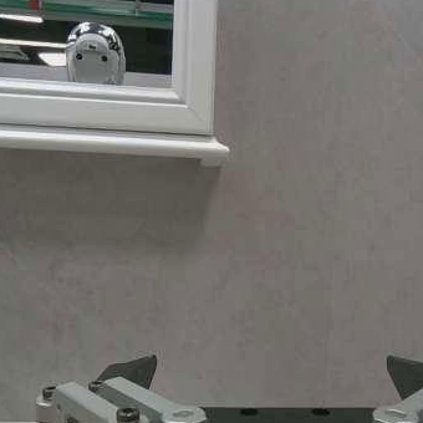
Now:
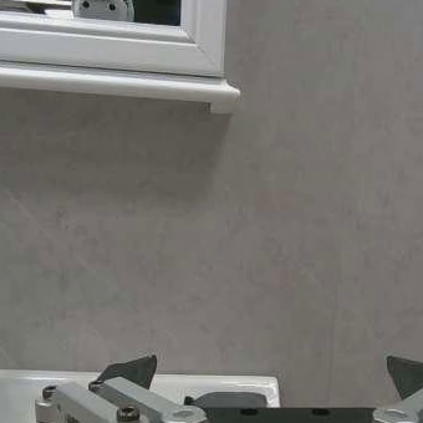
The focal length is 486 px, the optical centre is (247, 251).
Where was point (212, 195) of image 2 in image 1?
[203, 245]
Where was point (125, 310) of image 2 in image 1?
[118, 359]
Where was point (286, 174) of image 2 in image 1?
[275, 223]
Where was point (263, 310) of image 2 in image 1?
[255, 356]
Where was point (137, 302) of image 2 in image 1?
[131, 351]
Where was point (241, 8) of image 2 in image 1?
[229, 67]
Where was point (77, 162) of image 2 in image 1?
[72, 215]
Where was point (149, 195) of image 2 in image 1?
[142, 246]
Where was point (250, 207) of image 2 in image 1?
[241, 255]
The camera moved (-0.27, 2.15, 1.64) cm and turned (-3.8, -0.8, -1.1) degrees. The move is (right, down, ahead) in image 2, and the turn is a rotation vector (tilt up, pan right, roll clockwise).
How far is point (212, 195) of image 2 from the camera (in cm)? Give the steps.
In image 1: (203, 245)
Lens distortion: small
Corrected for the turn = (203, 245) rotated by (3.8, 0.8, 1.1) degrees = (210, 212)
Shift in y = 212 - 195 = 17 px
Pixels from centre = 212 - 251 = -39 px
Depth = (focal length · move down - pixels from centre · move ahead) / shift = (486 · 2.15 - (-39) · 1.64) / 17 = (1044.9 - (-63.96)) / 17 = 1108.86 / 17 = 65.2 cm
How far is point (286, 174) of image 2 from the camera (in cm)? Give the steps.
In image 1: (275, 223)
Lens distortion: small
Corrected for the turn = (275, 223) rotated by (3.8, 0.8, 1.1) degrees = (283, 191)
Shift in y = 191 - 174 = 17 px
Pixels from centre = 191 - 251 = -60 px
Depth = (focal length · move down - pixels from centre · move ahead) / shift = (486 · 2.15 - (-60) · 1.64) / 17 = (1044.9 - (-98.4)) / 17 = 1143.3 / 17 = 67.3 cm
